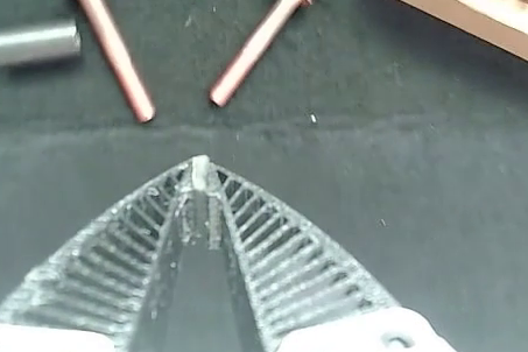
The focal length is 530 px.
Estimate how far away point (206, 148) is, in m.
0.238
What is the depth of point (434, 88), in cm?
26.6
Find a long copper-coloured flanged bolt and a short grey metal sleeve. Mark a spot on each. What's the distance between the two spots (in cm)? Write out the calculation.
Long copper-coloured flanged bolt: pixel (108, 40), depth ≈ 22.1 cm
Short grey metal sleeve: pixel (36, 44), depth ≈ 21.7 cm
Offset in the image plane ≈ 2.8 cm
Depth offset = 22.1 - 21.7 = 0.4 cm
Total distance = sqrt(offset in the image plane^2 + depth offset^2) = sqrt(2.8^2 + 0.4^2) = 2.8 cm
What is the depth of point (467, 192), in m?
0.269
